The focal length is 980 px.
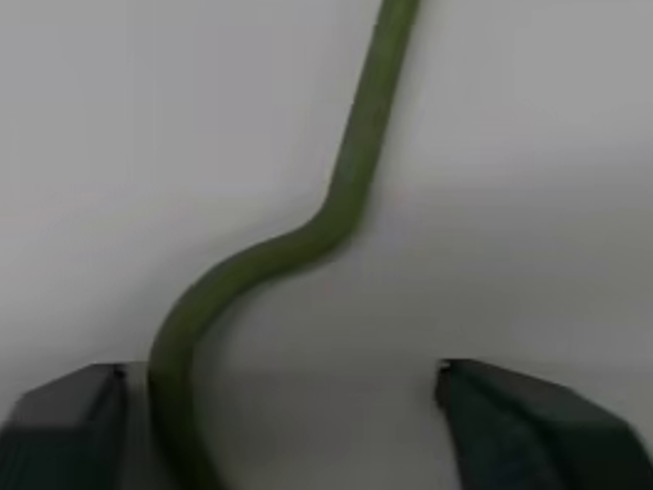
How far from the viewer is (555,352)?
0.108 metres

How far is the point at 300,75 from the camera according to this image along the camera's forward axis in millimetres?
114

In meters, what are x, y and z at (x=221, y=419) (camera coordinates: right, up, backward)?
(-0.011, -0.018, -0.102)

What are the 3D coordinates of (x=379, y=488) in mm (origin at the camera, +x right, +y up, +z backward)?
(5, -25, -101)

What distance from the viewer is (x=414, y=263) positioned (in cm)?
10.9

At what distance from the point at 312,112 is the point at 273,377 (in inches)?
1.21

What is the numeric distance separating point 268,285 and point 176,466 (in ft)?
0.072

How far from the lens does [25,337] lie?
0.102m

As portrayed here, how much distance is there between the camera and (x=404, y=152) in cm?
11.3

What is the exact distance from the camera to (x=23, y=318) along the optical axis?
10.2cm

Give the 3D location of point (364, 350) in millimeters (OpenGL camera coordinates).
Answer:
(4, -11, -106)

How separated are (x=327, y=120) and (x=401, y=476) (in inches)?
1.58

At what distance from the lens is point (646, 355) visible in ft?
0.359

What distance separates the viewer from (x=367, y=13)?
0.385 ft

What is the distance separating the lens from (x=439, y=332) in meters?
0.107

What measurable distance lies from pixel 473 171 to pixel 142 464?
4.9cm
